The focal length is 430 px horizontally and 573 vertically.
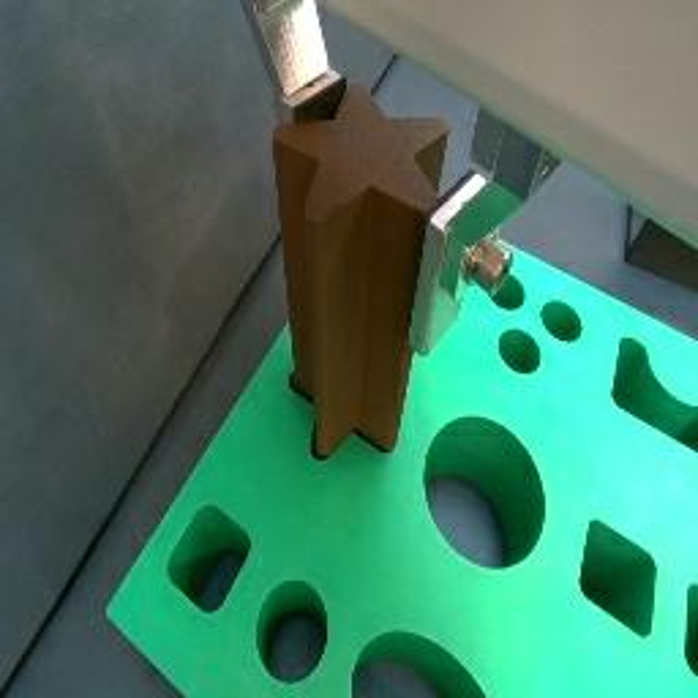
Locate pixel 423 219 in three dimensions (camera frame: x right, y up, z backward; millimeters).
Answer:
(21, 26, -110)

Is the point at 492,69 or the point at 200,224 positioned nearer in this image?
the point at 492,69

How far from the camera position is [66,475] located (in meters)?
0.209

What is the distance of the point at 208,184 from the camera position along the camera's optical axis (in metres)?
0.281

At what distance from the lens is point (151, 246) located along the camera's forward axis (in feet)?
0.820

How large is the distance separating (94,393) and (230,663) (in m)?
0.130

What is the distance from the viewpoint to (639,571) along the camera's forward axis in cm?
18.2

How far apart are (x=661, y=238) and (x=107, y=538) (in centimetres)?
39.2

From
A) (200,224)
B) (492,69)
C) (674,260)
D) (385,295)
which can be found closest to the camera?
(492,69)

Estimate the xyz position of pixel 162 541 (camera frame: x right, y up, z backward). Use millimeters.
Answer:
(-73, -58, -174)

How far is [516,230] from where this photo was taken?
34.4 centimetres

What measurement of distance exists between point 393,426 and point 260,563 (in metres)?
0.068

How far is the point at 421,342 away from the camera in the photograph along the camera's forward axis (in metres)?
0.126

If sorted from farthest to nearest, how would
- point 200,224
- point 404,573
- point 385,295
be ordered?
point 200,224 → point 404,573 → point 385,295

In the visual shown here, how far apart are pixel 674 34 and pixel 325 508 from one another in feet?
0.522

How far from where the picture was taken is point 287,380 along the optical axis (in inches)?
8.30

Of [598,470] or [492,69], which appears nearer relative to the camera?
[492,69]

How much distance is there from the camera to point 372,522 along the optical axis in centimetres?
18.0

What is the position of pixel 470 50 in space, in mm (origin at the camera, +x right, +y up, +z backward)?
(21, 36, -68)

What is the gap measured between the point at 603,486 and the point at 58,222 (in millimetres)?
280

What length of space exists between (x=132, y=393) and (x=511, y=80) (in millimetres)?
227

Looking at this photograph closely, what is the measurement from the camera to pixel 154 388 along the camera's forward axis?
0.245 meters

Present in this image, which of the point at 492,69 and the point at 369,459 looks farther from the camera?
the point at 369,459
